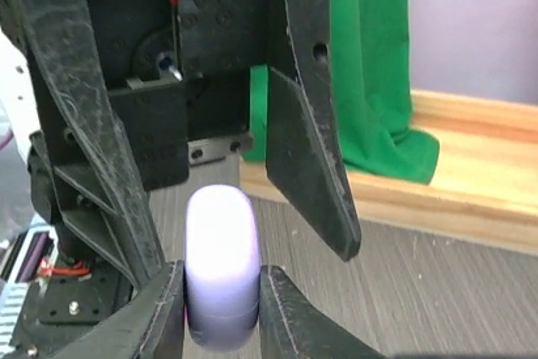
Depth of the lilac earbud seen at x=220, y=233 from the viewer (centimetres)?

About 13.5 cm.

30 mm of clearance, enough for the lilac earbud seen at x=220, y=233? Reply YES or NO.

YES.

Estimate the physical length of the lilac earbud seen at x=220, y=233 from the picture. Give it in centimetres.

About 4.6 cm.

